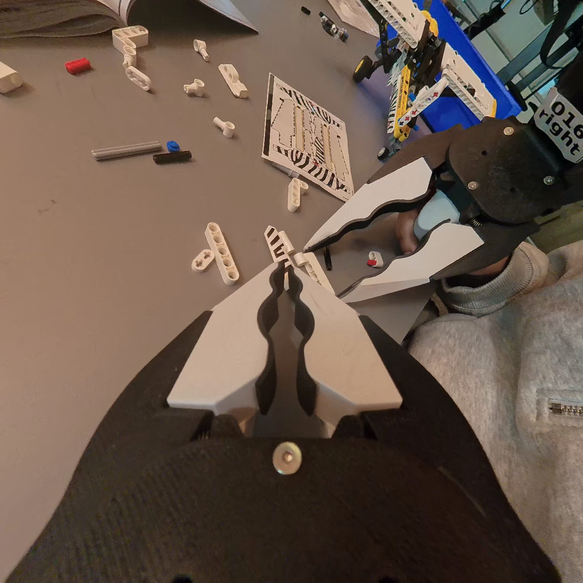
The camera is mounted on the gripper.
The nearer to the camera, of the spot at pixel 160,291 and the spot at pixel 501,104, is the spot at pixel 160,291.
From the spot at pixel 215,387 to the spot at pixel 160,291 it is 8.1 cm.
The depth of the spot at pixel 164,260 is 13.4 cm.
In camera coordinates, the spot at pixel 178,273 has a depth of 13.6 cm.
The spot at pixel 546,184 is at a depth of 15.1 cm.
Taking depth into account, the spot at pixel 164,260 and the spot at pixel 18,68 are 13.2 cm apart.
